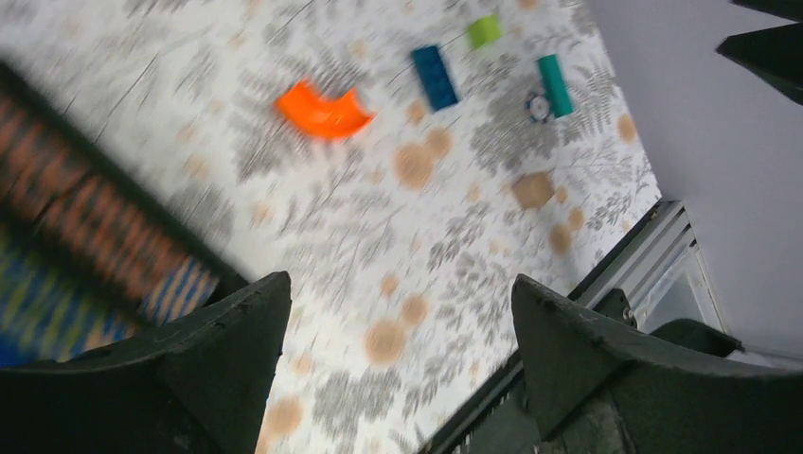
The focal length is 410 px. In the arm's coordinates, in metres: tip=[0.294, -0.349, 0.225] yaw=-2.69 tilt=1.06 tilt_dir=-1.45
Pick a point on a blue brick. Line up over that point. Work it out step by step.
Blue brick: at (433, 75)
Spot straight below the gripper: (270, 275)
Error right in the picture ≈ 0.148 m
Error up in the picture ≈ 0.200 m
Picture right, in the arm's axes = (cos(yaw), sin(yaw)) = (cos(-2.69), sin(-2.69)) = (-0.900, -0.436)
Picture up, in the arm's axes = (-sin(yaw), cos(yaw)) = (0.436, -0.900)
Move = error right × picture right + error up × picture up = 0.148 × (-0.900, -0.436) + 0.200 × (0.436, -0.900) = (-0.046, -0.245) m
Goal = tip + move = (0.294, -0.349) + (-0.046, -0.245) = (0.248, -0.594) m
Length of the move = √((-0.046)² + (-0.245)²) = 0.249 m
Lined up before the move (within 0.02 m)? 0.249 ≥ 0.02, so no
